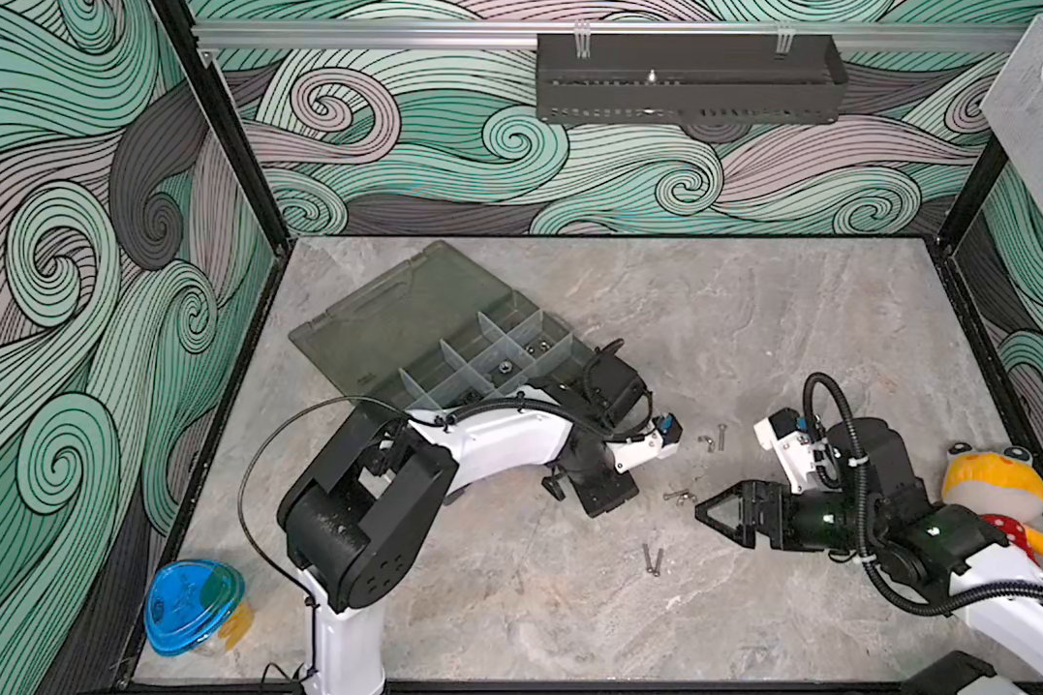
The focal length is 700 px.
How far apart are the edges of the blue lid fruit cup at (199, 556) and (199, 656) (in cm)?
9.9
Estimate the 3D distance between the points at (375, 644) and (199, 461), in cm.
55.3
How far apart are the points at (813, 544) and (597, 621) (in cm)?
28.4
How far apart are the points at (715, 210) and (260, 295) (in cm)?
80.5
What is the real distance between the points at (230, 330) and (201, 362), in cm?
9.0
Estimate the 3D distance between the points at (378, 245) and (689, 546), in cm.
71.9
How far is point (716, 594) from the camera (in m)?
0.852
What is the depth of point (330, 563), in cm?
49.1
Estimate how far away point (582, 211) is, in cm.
122.4
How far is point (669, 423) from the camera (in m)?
0.843
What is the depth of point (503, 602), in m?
0.844
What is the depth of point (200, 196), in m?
1.030
